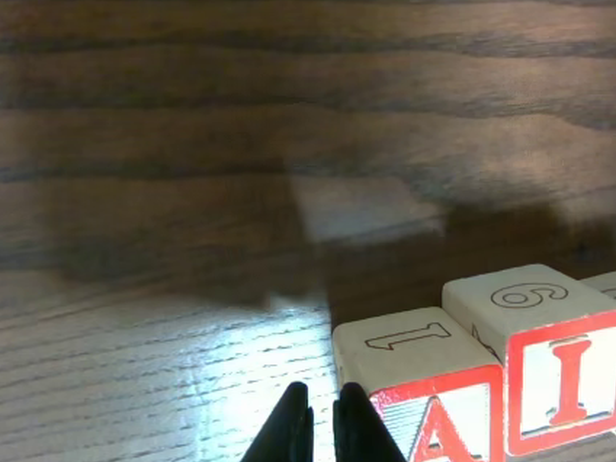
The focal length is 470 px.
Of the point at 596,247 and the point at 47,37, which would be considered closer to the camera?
the point at 47,37

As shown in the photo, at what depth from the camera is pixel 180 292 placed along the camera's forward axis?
109mm

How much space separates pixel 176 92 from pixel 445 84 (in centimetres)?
6.0

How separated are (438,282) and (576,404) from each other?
4.1 cm

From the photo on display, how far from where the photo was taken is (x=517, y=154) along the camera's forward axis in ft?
0.38

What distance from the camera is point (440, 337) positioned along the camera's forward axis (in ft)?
0.35

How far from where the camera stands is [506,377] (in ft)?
0.31

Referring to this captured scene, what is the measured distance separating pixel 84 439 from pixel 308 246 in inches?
2.81

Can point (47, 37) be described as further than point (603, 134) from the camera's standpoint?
No

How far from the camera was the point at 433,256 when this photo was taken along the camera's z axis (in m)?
0.12

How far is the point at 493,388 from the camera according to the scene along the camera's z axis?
0.310 ft

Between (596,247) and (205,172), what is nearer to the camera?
(205,172)

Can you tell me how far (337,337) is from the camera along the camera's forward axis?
0.371 ft

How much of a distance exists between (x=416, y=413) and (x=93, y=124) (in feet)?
0.29

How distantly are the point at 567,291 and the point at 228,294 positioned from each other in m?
0.08

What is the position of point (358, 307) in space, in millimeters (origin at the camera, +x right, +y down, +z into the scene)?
(13, 19, 118)

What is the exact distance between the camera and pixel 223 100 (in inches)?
3.96

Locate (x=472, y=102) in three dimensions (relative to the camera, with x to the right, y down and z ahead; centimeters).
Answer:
(3.9, -3.0, 11.0)

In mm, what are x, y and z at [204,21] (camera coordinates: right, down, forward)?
(-21, -42, 96)

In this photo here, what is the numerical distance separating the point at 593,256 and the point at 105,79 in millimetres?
128

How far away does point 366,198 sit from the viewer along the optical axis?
11.1cm
